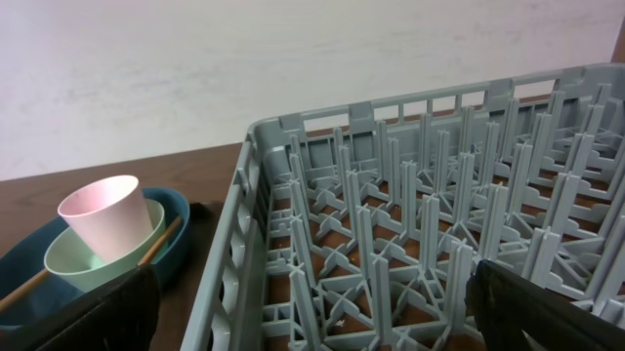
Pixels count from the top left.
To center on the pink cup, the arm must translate left.
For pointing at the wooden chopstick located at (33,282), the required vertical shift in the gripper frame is down.
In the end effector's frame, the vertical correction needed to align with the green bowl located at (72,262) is 15.7cm down.
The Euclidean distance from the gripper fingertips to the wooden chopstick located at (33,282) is 34.4cm.
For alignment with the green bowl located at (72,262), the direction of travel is left.
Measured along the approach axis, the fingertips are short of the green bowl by 19.5cm.
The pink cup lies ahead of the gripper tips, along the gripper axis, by 18.8cm.
